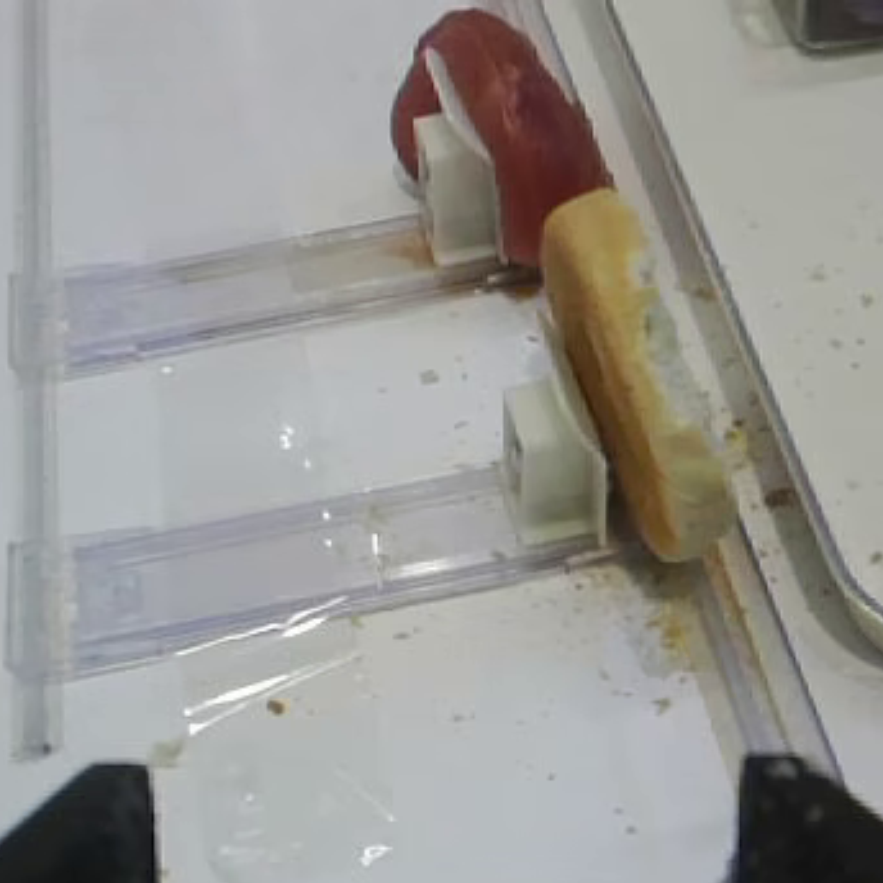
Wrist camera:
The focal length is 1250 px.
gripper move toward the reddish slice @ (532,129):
0.027 metres right / 0.053 metres up / 0.254 metres forward
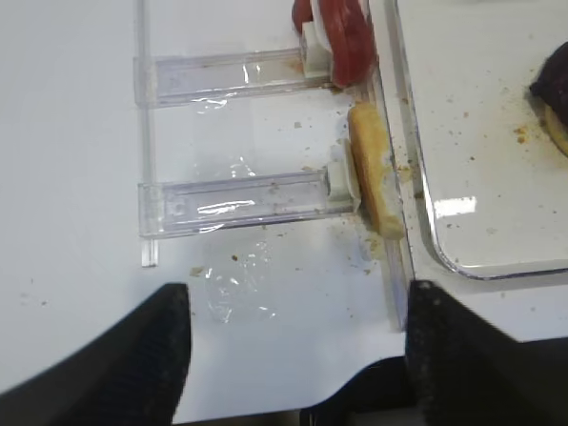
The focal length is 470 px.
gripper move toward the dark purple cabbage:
0.186 metres right / 0.030 metres up / 0.225 metres forward
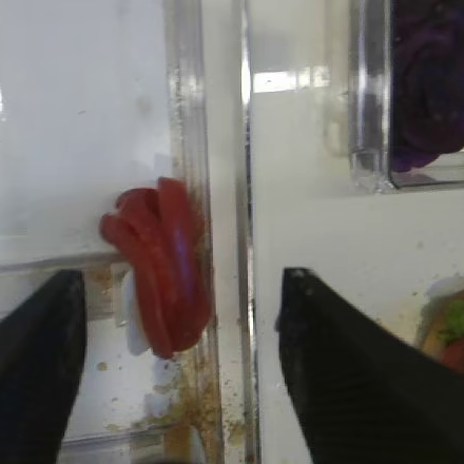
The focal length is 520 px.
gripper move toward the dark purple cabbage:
0.139 metres right / 0.023 metres up / 0.160 metres forward
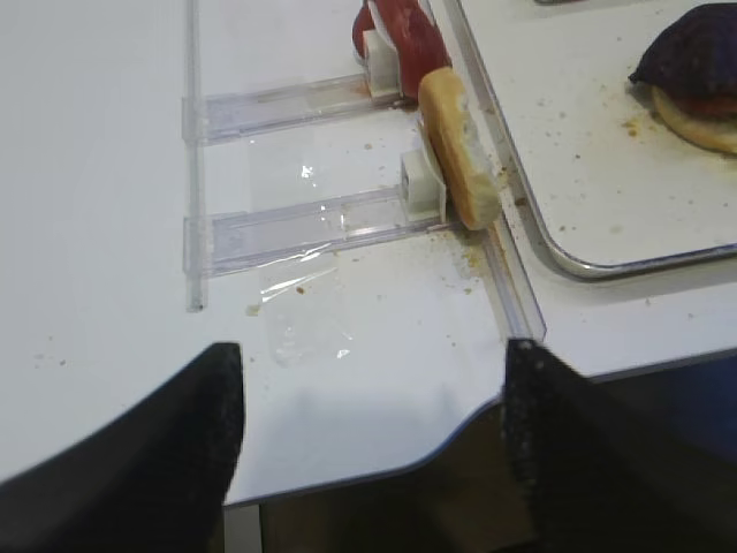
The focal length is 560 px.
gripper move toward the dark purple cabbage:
0.183 metres right / 0.051 metres up / 0.236 metres forward
